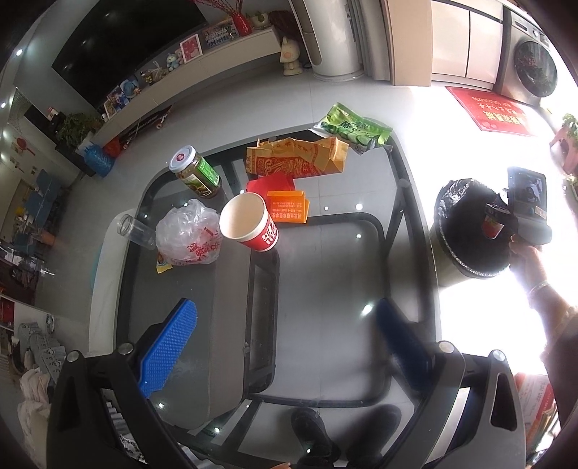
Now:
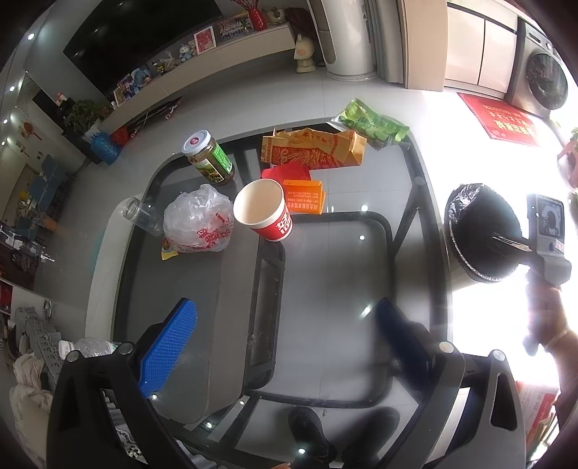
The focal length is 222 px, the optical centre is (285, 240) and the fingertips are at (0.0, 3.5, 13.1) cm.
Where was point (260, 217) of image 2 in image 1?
[245, 230]
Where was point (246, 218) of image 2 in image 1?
[231, 232]
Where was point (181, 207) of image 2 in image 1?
[171, 224]
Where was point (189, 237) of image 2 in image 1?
[180, 251]
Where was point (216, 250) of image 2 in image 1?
[207, 262]
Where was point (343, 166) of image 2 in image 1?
[325, 174]
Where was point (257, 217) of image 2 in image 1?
[241, 231]
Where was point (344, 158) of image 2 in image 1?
[325, 166]
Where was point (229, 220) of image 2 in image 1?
[218, 233]
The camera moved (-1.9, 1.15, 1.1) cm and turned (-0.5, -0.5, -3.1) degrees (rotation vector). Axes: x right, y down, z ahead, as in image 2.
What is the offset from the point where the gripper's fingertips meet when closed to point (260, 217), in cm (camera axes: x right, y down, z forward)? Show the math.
Match in image 1: (245, 230)
Lens distortion: too large to triangulate
Estimated depth ≈ 28.4 cm
Right of the camera ≈ -3.2 cm
Down from the camera ≈ -3.1 cm
From the fingertips = (right, down, depth) − fingertips = (-3.2, -3.1, 28.4) − (0.0, 3.5, 13.1) = (-3.2, -6.6, 15.3) cm
Between the fingers? no
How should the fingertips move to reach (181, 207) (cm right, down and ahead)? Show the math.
Match in image 1: (171, 224)
Lens distortion: too large to triangulate
Estimated depth ≈ 31.7 cm
Right of the camera ≈ -16.3 cm
Down from the camera ≈ -5.2 cm
From the fingertips = (right, down, depth) − fingertips = (-16.3, -5.2, 31.7) − (0.0, 3.5, 13.1) = (-16.3, -8.7, 18.6) cm
Between the fingers? no
